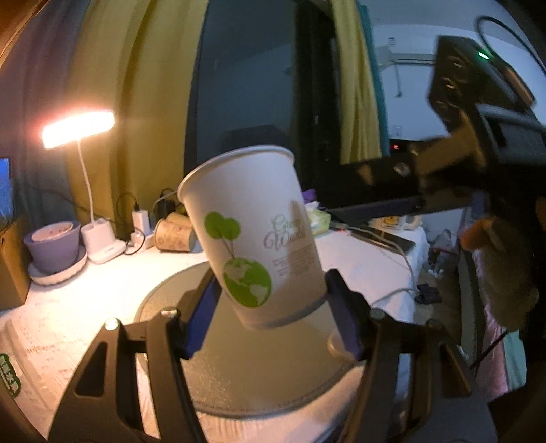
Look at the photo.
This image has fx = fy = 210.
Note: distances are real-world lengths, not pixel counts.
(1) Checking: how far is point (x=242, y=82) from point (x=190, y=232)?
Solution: Around 719 millimeters, point to point.
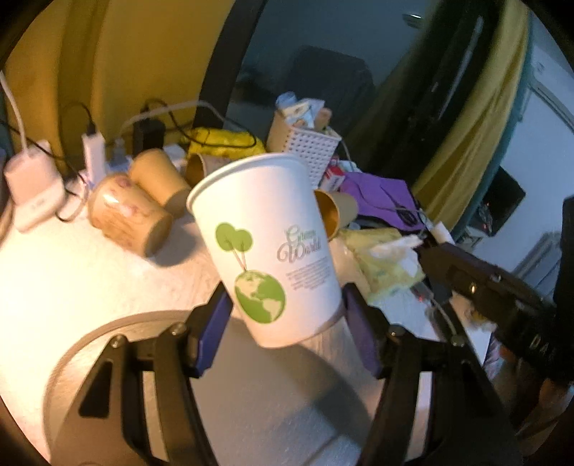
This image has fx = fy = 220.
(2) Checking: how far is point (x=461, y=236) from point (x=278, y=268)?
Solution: Around 1147 millimeters, point to point.
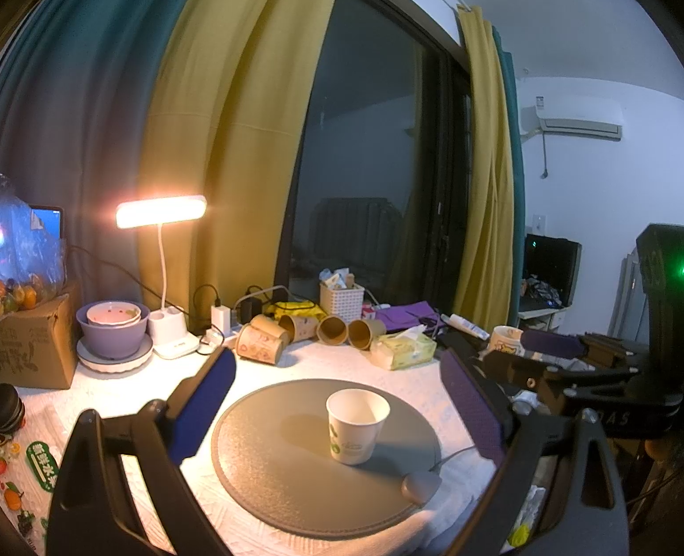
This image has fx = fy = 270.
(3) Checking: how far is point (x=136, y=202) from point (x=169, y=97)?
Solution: Around 251 millimeters, point to point.
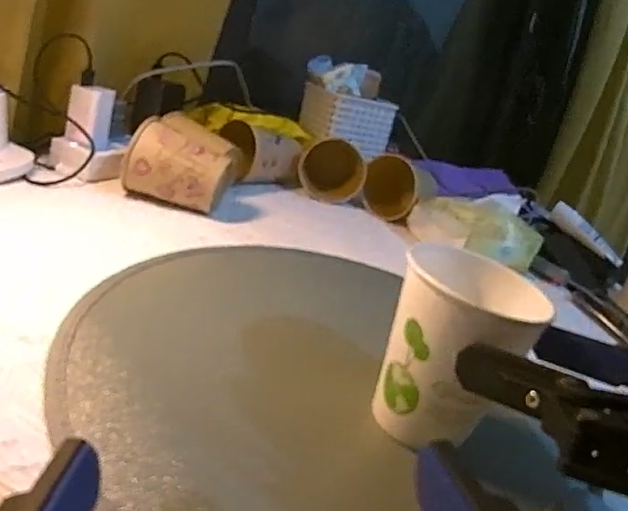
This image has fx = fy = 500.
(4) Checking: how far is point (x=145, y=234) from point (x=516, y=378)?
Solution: Around 288 millimeters, point to point.
